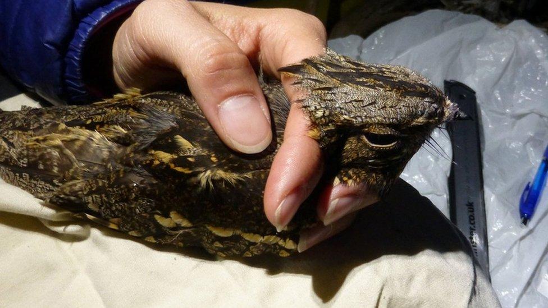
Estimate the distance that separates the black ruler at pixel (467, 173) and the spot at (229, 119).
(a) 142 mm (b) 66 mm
(a)

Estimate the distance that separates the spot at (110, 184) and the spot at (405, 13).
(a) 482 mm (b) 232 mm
(b)

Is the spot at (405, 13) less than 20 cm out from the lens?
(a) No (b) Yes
(a)

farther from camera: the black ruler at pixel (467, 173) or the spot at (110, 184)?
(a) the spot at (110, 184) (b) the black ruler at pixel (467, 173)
(b)

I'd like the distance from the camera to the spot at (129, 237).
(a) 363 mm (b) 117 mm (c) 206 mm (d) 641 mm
(c)

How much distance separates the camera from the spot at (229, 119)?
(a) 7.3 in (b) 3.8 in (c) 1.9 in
(a)

